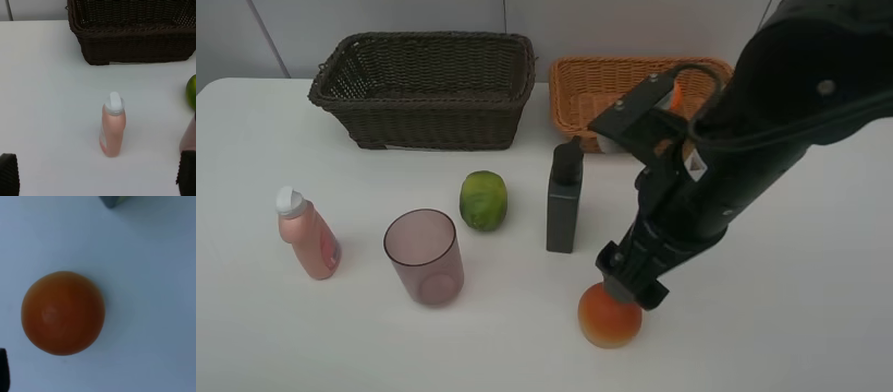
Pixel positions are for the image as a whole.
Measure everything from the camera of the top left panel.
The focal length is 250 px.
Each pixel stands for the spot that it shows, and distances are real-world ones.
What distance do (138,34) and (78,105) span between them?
170mm

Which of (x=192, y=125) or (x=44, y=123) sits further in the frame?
(x=44, y=123)

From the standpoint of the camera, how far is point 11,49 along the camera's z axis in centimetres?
55.9

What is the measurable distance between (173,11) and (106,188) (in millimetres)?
454

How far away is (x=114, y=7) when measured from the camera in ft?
1.97

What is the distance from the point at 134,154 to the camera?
408 millimetres

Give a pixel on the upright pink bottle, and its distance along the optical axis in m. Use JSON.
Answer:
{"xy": [114, 128], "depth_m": 0.343}

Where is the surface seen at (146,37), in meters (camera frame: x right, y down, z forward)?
(0.091, -0.113, 0.469)

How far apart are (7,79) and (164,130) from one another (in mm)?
321

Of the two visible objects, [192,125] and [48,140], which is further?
[48,140]

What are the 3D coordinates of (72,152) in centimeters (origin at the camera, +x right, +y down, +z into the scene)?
(-4.2, 9.0, 40.4)

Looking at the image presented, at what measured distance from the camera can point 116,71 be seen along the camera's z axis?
0.53m

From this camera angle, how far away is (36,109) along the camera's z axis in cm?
45.5

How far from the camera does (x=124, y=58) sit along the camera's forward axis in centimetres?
52.5

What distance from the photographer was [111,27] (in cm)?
62.1

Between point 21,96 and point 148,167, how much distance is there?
10.45 inches

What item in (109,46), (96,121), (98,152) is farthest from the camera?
(109,46)

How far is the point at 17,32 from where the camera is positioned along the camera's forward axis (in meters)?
0.60
